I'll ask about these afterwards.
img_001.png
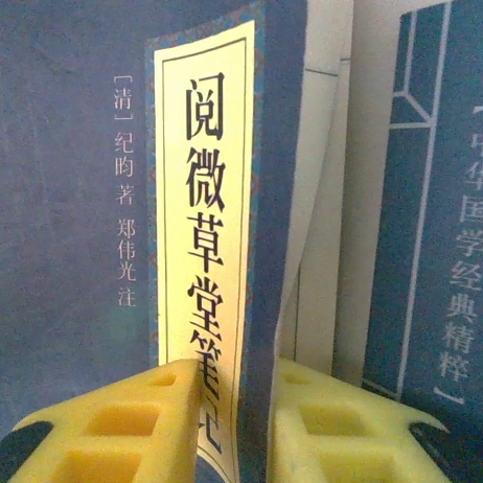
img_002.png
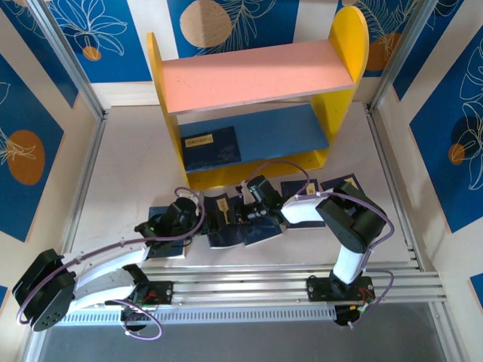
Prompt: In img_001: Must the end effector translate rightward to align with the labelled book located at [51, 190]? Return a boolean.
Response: False

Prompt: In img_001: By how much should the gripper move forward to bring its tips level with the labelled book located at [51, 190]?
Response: 36 mm.

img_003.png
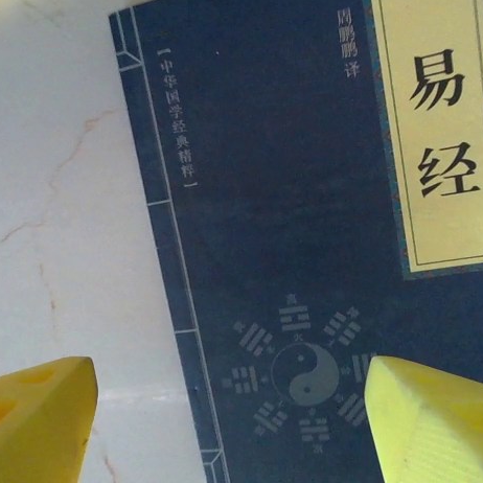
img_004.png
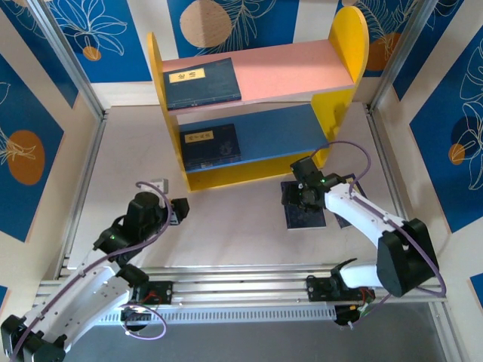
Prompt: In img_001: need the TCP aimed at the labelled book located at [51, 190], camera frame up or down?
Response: Up from the camera's view.

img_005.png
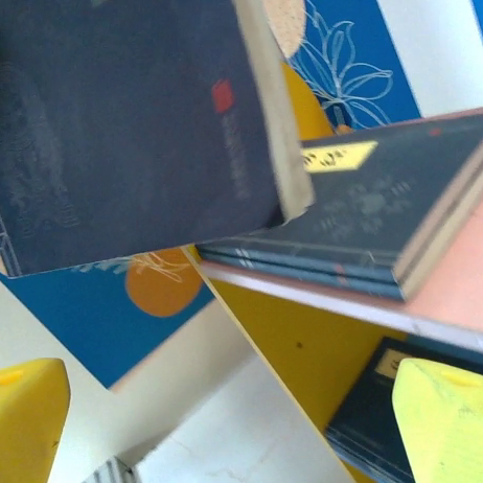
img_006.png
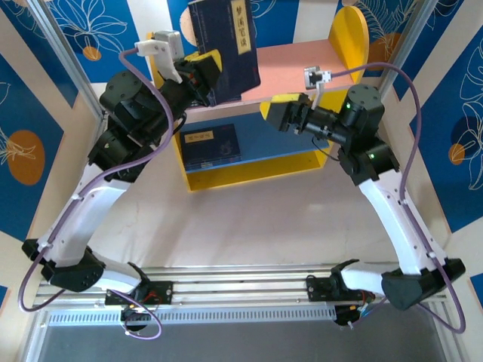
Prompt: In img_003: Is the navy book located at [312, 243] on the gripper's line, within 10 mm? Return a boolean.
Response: False

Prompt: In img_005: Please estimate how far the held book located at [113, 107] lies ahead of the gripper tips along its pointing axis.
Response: Around 59 mm forward.

